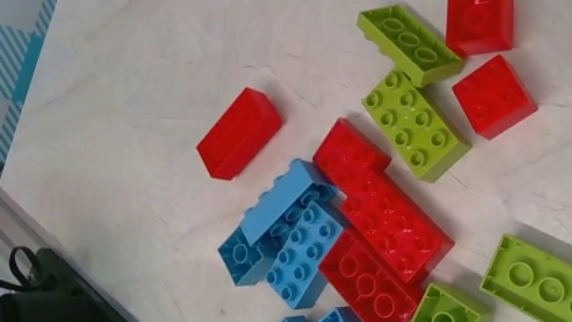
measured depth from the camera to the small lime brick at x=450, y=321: 28.4 cm
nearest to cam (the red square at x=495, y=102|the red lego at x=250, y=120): the red square
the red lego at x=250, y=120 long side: 6.9 cm
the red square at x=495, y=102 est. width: 3.2 cm
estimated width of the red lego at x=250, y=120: 3.5 cm
